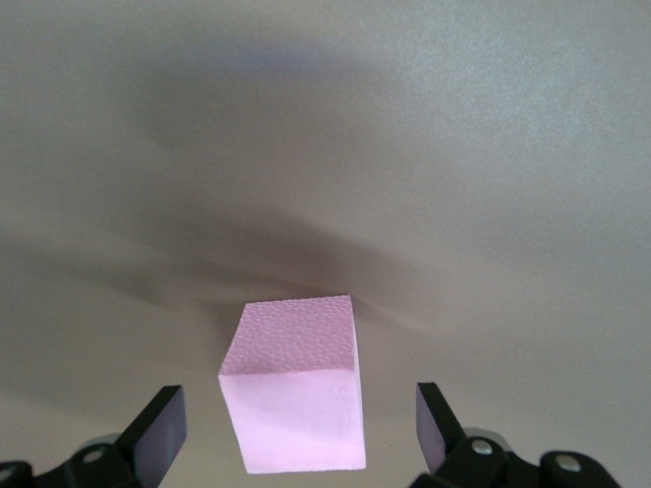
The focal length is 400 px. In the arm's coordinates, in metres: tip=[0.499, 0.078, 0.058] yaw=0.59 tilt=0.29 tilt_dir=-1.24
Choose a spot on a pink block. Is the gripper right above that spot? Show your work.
Pink block: at (295, 401)
Where the gripper would land: (302, 388)
Offset right in the image ≈ -0.003 m
Offset up in the image ≈ -0.006 m
Image right, in the arm's axes = (cos(yaw), sin(yaw)) = (cos(0.59), sin(0.59)) = (0.831, 0.556)
Image up, in the arm's axes = (-sin(yaw), cos(yaw)) = (-0.556, 0.831)
Move = offset right × image right + offset up × image up = -0.003 × (0.831, 0.556) + (-0.006) × (-0.556, 0.831) = (0.001, -0.007) m
Target = tip + move = (0.499, 0.078) + (0.001, -0.007) = (0.500, 0.071) m
Distance to move = √(0.001² + (-0.007)²) = 0.007 m
Lined up (within 0.02 m)? 0.007 < 0.02, so yes
